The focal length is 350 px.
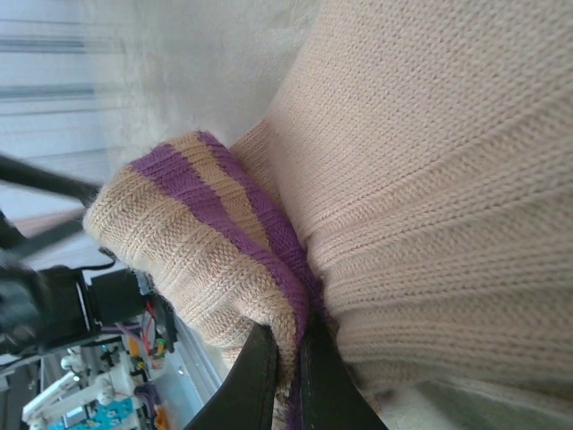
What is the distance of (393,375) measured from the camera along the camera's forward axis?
0.265 feet

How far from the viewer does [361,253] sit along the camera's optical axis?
82 mm

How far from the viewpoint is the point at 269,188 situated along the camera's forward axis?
106 millimetres

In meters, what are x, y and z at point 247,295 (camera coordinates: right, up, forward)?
(-0.008, -0.019, 0.080)

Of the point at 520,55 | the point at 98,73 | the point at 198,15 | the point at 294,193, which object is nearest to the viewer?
the point at 520,55

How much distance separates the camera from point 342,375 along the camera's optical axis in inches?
2.51

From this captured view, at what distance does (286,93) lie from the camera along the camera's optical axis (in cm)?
9.7

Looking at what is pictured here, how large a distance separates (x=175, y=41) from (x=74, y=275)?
1.129ft

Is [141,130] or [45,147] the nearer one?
[141,130]

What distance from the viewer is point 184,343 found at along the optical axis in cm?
35.7

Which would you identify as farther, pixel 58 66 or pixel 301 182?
pixel 58 66

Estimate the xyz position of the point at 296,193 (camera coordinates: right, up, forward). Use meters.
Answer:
(0.003, 0.005, 0.097)

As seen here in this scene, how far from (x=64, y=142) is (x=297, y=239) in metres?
0.647

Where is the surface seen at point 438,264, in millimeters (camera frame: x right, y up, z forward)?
(32, -11, 72)

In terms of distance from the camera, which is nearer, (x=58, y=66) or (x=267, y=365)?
(x=267, y=365)

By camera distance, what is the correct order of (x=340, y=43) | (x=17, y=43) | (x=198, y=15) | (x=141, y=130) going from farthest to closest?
(x=17, y=43) → (x=141, y=130) → (x=198, y=15) → (x=340, y=43)

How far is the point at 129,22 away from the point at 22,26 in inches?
15.55

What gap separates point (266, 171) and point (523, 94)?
0.069 metres

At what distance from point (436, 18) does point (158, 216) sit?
0.069 meters

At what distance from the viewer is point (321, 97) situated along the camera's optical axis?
0.278 feet

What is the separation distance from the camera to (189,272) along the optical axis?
0.083 meters

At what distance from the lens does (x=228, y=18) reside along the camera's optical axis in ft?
0.415

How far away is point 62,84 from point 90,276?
0.340 m
